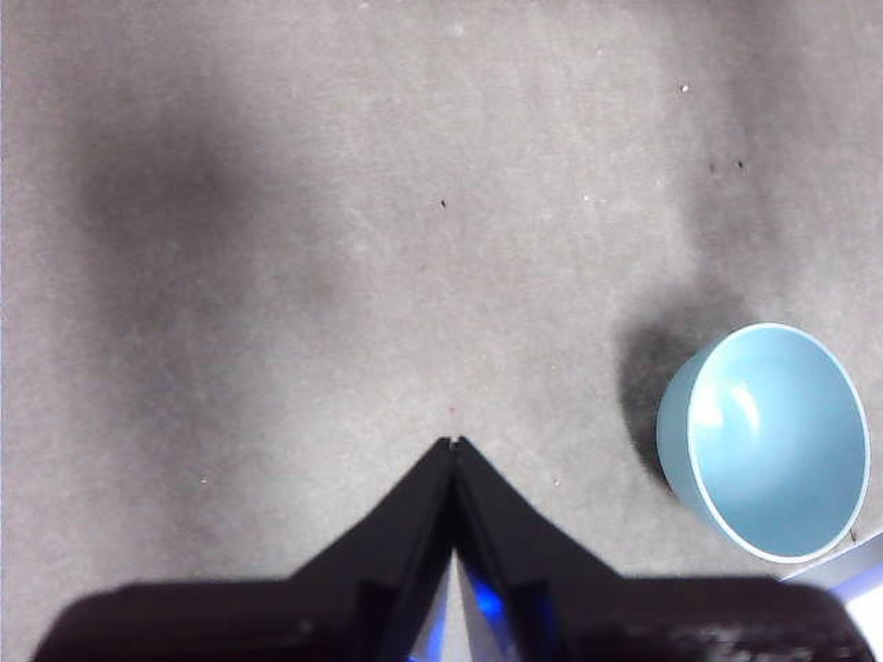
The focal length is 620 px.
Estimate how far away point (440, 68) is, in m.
0.349
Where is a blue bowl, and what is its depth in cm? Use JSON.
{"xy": [762, 428], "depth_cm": 36.7}
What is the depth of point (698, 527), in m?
0.357
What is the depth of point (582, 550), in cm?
8.5
